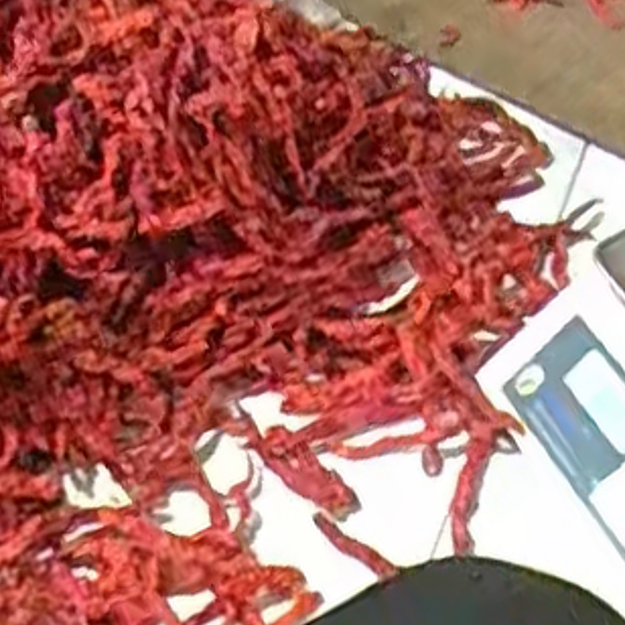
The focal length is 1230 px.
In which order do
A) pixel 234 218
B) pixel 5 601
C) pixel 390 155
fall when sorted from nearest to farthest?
1. pixel 5 601
2. pixel 234 218
3. pixel 390 155

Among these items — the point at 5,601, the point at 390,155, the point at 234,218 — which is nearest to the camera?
the point at 5,601

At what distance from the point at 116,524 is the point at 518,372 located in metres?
0.279

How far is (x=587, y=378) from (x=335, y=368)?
0.172 m

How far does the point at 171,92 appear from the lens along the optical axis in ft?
2.866

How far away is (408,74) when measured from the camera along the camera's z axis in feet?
3.374

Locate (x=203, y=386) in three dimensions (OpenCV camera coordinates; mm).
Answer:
(-74, 50, 849)

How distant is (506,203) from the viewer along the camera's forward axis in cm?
95.6

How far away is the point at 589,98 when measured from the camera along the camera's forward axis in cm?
104.1

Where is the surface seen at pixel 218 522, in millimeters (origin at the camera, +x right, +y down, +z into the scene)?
(-60, 133, 794)

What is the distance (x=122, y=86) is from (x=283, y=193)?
139 millimetres

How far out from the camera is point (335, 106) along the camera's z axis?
0.943 meters

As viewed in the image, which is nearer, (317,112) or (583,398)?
(583,398)

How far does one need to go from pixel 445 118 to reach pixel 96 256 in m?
0.330

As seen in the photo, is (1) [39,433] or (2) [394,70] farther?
(2) [394,70]

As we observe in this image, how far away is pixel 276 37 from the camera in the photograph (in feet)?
3.107

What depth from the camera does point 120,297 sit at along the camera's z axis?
840 millimetres

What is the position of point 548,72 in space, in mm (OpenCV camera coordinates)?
(206, -209, 1056)

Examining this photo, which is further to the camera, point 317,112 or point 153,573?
point 317,112

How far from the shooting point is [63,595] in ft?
2.521

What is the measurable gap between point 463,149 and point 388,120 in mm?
67

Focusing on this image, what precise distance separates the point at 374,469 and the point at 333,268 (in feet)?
0.477

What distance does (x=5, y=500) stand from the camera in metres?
0.794
